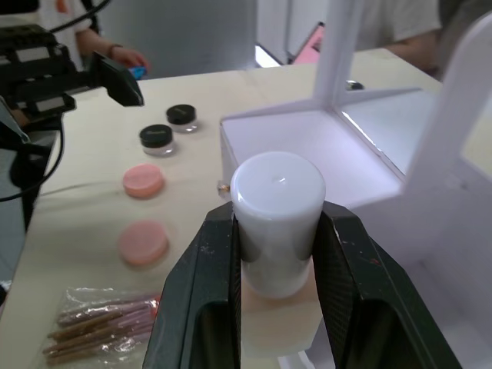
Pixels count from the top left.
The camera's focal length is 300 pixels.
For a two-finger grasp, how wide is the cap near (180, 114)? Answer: The cap near (180, 114) measures 4.9 cm across.
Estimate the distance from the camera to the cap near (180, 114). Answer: From the lens, the cap near (180, 114) is about 51.8 cm away.
